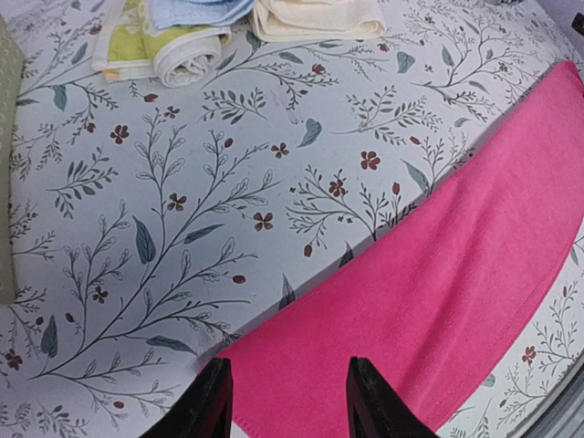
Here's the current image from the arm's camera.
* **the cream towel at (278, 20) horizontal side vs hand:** Left.
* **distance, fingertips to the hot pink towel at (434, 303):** 0.152 metres.
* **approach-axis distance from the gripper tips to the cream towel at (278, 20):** 0.226 metres.
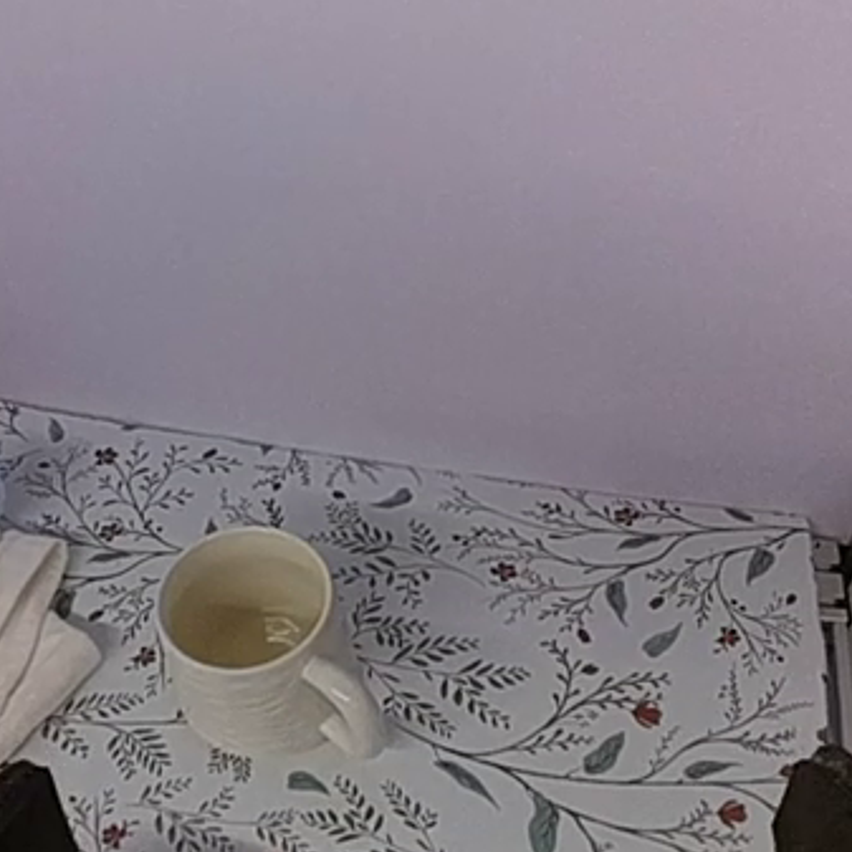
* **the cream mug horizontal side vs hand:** Left.
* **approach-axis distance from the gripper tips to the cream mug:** 0.220 metres.
